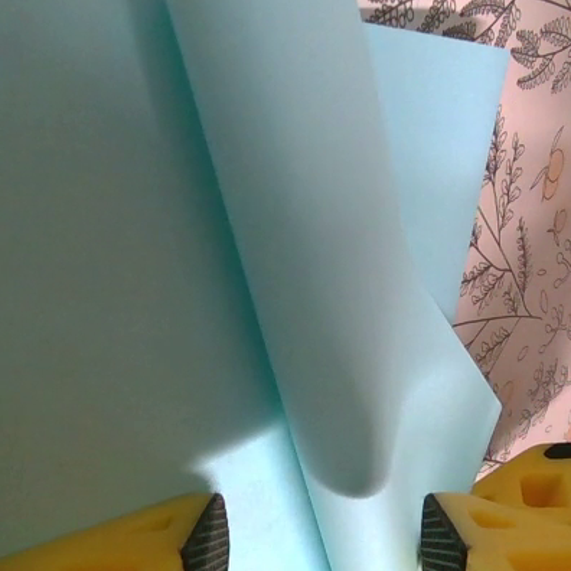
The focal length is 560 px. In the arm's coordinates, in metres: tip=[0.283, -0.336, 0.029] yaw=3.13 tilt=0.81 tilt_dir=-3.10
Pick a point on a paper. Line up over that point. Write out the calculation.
Paper: pixel (64, 254)
Where the gripper would land: (268, 480)
Offset right in the picture ≈ -0.029 m
Offset up in the picture ≈ 0.051 m
Picture right, in the arm's axes = (cos(yaw), sin(yaw)) = (cos(3.13), sin(3.13)) = (-1.000, 0.012)
Picture up, in the arm's axes = (-sin(yaw), cos(yaw)) = (-0.012, -1.000)
Move = offset right · picture right + offset up · picture up = -0.029 · (-1.000, 0.012) + 0.051 · (-0.012, -1.000) = (0.028, -0.051) m
Target = tip + move = (0.283, -0.336) + (0.028, -0.051) = (0.311, -0.387) m
Distance to move = √(0.028² + (-0.051)²) = 0.058 m
Lined up before moving (within 0.02 m)? 0.058 ≥ 0.02, so no
